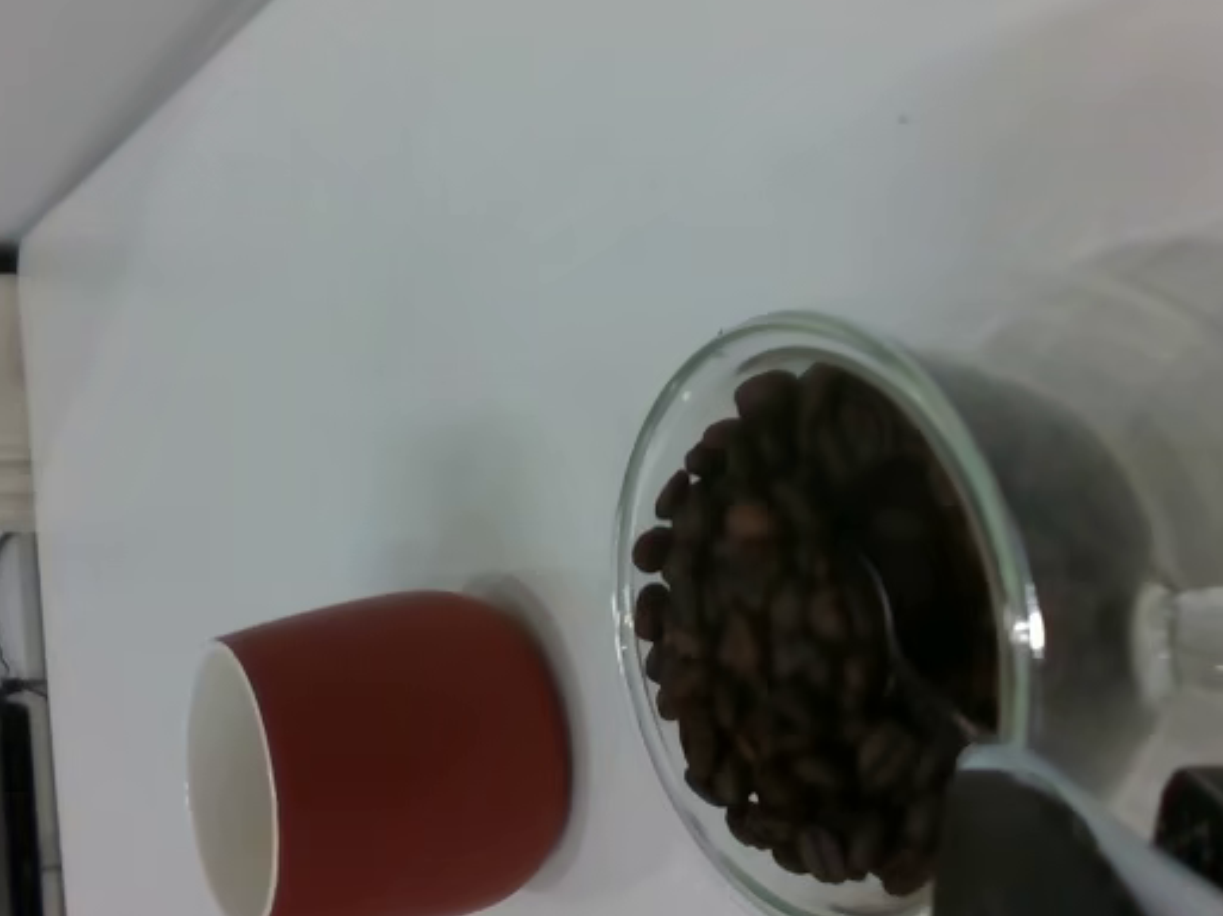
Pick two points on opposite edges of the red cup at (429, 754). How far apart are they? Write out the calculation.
Physical span ≈ 11.1 cm
Edges: (190, 798), (563, 730)
Span in pixels = √((563 - 190)² + (798 - 730)²) = 379 px
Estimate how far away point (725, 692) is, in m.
0.221
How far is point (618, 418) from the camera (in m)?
0.376
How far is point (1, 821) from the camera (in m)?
1.431
